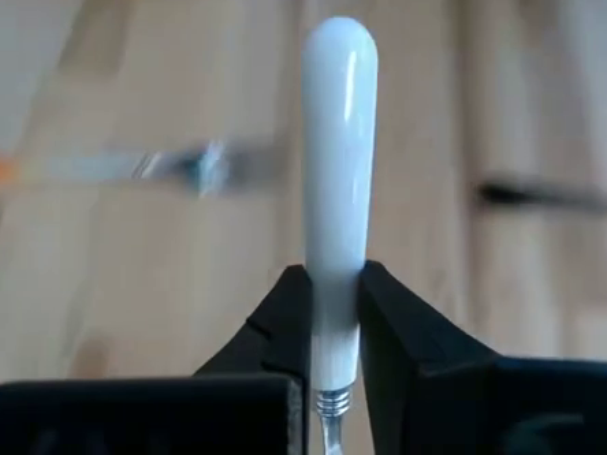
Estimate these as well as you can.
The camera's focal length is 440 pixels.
- Depth estimate for the white handle, please.
- 9.3 cm.
- How wide is the white handle where the fingers would close on it?
- 1.3 cm.
